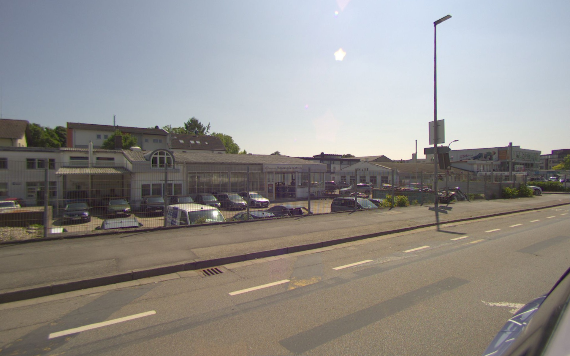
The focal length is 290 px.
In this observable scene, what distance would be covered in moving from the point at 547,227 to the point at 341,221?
250 inches

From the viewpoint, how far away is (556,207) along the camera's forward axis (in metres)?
16.1

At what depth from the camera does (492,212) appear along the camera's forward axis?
41.1 feet

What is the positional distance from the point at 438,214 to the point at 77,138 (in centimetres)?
6489

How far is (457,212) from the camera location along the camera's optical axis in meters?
12.3

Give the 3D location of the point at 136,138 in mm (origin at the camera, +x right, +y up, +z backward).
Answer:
(-30857, 7299, -62846)

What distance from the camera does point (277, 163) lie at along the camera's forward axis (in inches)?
1488

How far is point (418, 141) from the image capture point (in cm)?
3153

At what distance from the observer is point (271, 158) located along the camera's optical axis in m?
43.3

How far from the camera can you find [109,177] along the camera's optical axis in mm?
34076

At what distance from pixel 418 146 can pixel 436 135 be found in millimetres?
17622

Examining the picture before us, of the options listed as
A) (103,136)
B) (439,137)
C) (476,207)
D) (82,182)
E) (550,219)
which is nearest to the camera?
(550,219)

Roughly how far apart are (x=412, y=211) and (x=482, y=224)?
2.53 m

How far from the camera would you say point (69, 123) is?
6026 cm

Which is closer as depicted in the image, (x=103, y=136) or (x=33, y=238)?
(x=33, y=238)

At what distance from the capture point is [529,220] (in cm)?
1082

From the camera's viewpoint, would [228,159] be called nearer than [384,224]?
No

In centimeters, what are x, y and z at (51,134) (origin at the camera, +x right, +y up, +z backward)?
(-5064, 847, -6495)

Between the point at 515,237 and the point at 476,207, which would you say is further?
the point at 476,207

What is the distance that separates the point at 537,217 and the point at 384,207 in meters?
5.79

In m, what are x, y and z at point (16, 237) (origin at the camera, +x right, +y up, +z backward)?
(-6.08, -1.39, -6.77)

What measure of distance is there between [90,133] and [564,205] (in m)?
68.7

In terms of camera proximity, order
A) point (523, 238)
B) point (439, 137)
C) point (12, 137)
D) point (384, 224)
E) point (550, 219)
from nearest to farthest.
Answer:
1. point (523, 238)
2. point (384, 224)
3. point (550, 219)
4. point (439, 137)
5. point (12, 137)
